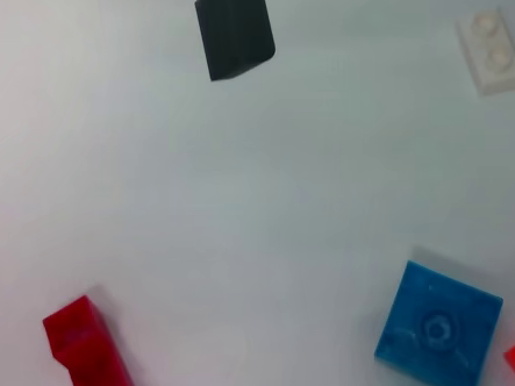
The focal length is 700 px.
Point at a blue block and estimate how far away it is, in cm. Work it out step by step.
Position in the image: (440, 328)
Endpoints: (391, 312), (488, 347)
Size in pixels = √((488 − 391)² + (347 − 312)²) = 103 px
Real size ≈ 3.1 cm
Depth = focal length × real size ÷ size in pixels = 700 × 3.1 ÷ 103 = 21.1 cm
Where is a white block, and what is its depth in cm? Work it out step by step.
Position in the image: (486, 43)
Endpoints: (468, 63), (512, 46)
Size in pixels = √((512 − 468)² + (63 − 46)²) = 47 px
Real size ≈ 1.8 cm
Depth = focal length × real size ÷ size in pixels = 700 × 1.8 ÷ 47 = 26.8 cm
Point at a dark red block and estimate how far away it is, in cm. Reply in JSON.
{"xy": [80, 342], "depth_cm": 22.5}
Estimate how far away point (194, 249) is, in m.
0.245
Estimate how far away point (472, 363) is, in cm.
21.6
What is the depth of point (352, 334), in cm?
23.0
